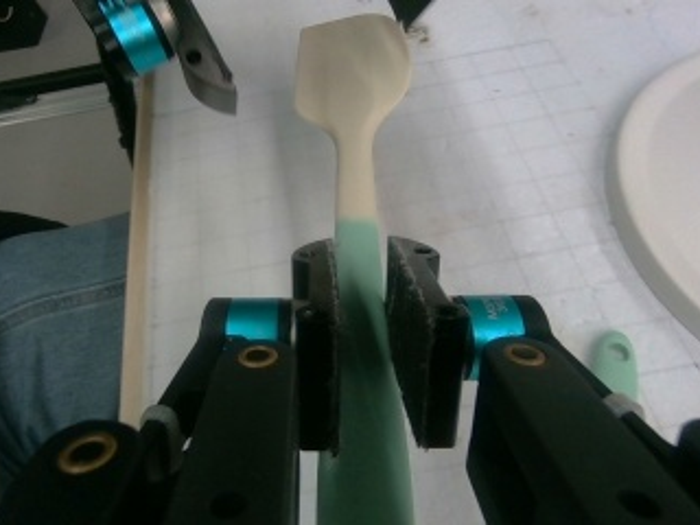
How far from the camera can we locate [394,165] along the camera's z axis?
0.811 feet

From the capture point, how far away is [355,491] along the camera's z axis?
3.12 inches

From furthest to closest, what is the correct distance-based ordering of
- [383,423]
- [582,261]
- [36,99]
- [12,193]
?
[36,99] > [12,193] > [582,261] > [383,423]

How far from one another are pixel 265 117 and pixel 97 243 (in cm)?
14.4

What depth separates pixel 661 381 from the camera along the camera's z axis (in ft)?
0.612

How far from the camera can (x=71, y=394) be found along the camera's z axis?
28.5 cm

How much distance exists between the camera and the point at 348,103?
0.478ft

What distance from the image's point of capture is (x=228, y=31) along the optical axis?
316 mm

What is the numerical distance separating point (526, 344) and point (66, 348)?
29.7cm

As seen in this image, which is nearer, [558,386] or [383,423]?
[558,386]

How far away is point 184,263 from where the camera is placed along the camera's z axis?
22.4cm

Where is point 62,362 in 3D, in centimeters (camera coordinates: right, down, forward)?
(-18.0, 6.2, 28.3)

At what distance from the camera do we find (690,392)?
7.24 inches

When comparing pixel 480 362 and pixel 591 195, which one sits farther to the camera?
pixel 591 195

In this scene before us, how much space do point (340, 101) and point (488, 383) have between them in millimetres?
107

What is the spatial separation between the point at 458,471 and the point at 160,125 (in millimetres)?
239

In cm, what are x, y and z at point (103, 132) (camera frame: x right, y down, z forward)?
(-64.8, -34.3, 120.0)

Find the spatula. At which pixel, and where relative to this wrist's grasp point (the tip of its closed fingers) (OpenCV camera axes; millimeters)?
[357, 99], offset (2, -56, 33)
